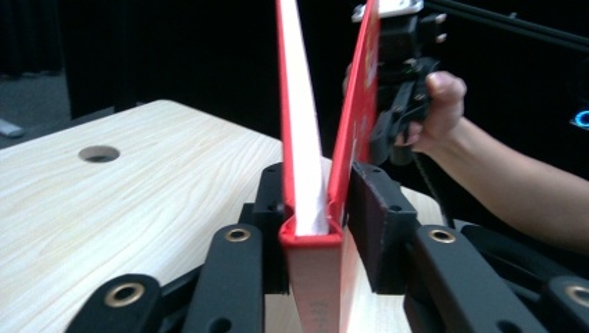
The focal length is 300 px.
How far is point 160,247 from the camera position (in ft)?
1.036

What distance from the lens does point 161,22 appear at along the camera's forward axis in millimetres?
1492

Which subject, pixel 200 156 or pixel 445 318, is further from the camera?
pixel 200 156

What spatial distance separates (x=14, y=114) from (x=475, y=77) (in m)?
2.286

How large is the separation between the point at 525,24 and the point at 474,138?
94.1 cm

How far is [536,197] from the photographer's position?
36.8 centimetres

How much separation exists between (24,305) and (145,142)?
0.292m

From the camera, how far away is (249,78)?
1.454m

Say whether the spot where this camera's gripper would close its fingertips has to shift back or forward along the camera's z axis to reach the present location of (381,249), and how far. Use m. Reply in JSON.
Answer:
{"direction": "back", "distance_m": 0.036}

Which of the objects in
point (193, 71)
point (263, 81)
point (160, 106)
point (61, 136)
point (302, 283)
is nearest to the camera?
point (302, 283)

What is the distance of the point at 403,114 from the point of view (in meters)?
0.236

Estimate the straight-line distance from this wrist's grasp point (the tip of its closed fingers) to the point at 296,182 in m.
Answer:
0.039

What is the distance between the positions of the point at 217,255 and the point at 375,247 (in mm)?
42

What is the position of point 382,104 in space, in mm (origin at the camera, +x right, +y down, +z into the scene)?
(82, -58, 279)

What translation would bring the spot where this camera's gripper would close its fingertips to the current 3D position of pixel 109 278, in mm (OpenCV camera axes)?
(-178, 94, 158)

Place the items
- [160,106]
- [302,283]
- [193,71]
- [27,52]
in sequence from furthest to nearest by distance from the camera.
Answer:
[27,52] → [193,71] → [160,106] → [302,283]

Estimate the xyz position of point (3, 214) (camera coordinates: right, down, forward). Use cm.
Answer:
(-29.2, 4.8, 30.1)

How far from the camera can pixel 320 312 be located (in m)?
0.090

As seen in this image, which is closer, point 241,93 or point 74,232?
point 74,232

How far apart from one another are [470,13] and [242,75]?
964 mm

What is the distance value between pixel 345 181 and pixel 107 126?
0.524 metres

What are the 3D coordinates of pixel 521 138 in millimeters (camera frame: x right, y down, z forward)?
(846, -107, 1114)

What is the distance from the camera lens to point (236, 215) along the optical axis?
0.389 metres

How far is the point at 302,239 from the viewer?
67 mm

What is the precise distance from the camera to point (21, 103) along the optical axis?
1.780 meters

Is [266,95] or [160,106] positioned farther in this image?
[266,95]

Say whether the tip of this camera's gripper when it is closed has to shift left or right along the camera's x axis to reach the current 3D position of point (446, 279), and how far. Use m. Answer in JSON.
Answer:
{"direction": "right", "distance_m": 0.019}
